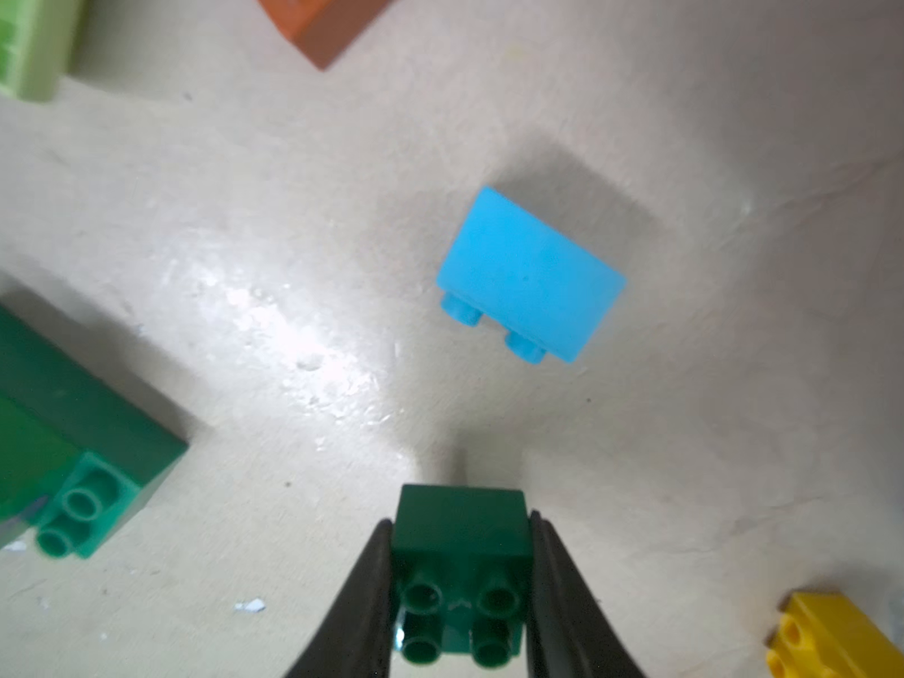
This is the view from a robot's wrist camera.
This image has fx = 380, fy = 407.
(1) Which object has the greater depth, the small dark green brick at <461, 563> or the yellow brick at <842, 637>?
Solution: The yellow brick
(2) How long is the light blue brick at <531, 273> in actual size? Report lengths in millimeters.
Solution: 31 millimeters
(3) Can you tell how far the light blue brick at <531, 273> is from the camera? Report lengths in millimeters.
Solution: 72 millimeters
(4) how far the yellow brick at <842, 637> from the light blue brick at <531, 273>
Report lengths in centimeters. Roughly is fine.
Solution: 15 centimeters
